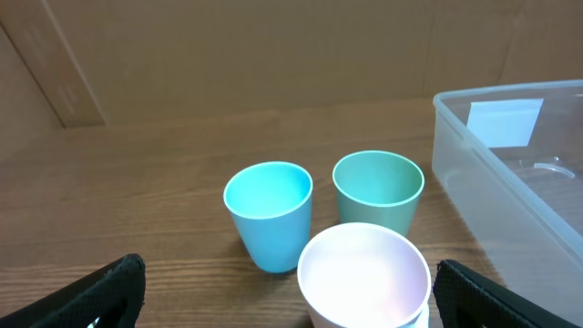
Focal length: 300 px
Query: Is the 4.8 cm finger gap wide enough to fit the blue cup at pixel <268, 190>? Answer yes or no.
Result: No.
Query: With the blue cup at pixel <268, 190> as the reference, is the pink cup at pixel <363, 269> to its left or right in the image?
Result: Right.
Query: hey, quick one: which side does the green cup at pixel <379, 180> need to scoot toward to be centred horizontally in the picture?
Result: Left.
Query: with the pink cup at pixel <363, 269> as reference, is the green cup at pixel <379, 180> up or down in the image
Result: Up.
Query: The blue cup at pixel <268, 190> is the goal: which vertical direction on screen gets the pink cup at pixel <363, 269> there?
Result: Up.
